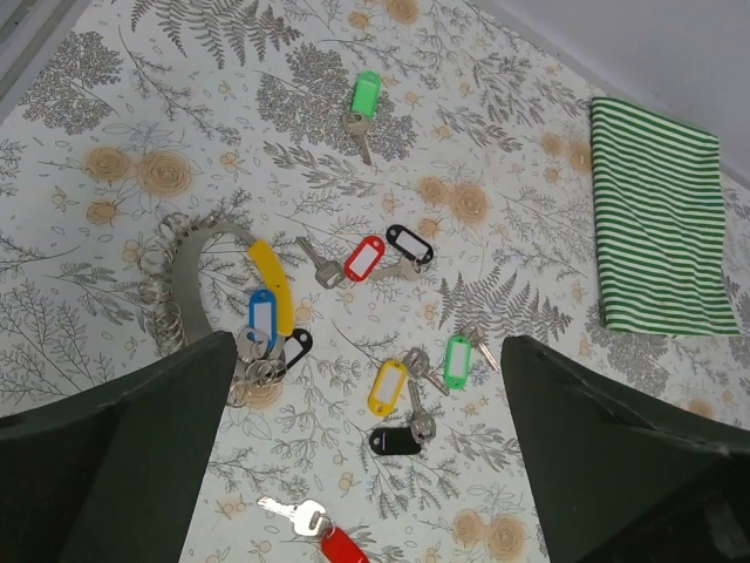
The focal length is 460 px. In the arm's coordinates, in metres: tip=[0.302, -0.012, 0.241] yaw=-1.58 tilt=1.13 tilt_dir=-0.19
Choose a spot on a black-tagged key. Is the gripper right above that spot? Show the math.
Black-tagged key: pixel (387, 440)
Spot straight below the gripper: (267, 371)
Gap right in the image ≈ 0.102 m
Gap up in the image ≈ -0.056 m
Image right, in the arm's axes = (cos(yaw), sin(yaw)) = (cos(-1.58), sin(-1.58)) = (-0.009, -1.000)
Image up, in the arm's axes = (-sin(yaw), cos(yaw)) = (1.000, -0.009)
Move = gap right × image right + gap up × image up = 0.102 × (-0.009, -1.000) + (-0.056) × (1.000, -0.009) = (-0.057, -0.101) m
New position = tip + move = (0.302, -0.012) + (-0.057, -0.101) = (0.245, -0.113) m
Distance to move = √((-0.057)² + (-0.101)²) = 0.116 m
Lined up (within 0.02 m)? 0.116 ≥ 0.02, so no
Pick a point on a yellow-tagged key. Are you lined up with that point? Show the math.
Yellow-tagged key: pixel (383, 395)
Spot straight below the gripper: (267, 371)
Gap right in the image ≈ 0.098 m
Gap up in the image ≈ -0.019 m
Image right, in the arm's axes = (cos(yaw), sin(yaw)) = (cos(-1.58), sin(-1.58)) = (-0.009, -1.000)
Image up, in the arm's axes = (-sin(yaw), cos(yaw)) = (1.000, -0.009)
Move = gap right × image right + gap up × image up = 0.098 × (-0.009, -1.000) + (-0.019) × (1.000, -0.009) = (-0.020, -0.098) m
New position = tip + move = (0.302, -0.012) + (-0.020, -0.098) = (0.282, -0.110) m
Distance to move = √((-0.020)² + (-0.098)²) = 0.100 m
Lined up (within 0.02 m)? 0.100 ≥ 0.02, so no
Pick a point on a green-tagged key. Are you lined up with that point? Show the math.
Green-tagged key: pixel (368, 82)
Spot straight below the gripper: (267, 371)
Gap right in the image ≈ 0.079 m
Gap up in the image ≈ 0.270 m
Image right, in the arm's axes = (cos(yaw), sin(yaw)) = (cos(-1.58), sin(-1.58)) = (-0.009, -1.000)
Image up, in the arm's axes = (-sin(yaw), cos(yaw)) = (1.000, -0.009)
Move = gap right × image right + gap up × image up = 0.079 × (-0.009, -1.000) + 0.270 × (1.000, -0.009) = (0.269, -0.081) m
New position = tip + move = (0.302, -0.012) + (0.269, -0.081) = (0.571, -0.093) m
Distance to move = √(0.269² + (-0.081)²) = 0.281 m
Lined up (within 0.02 m)? 0.281 ≥ 0.02, so no
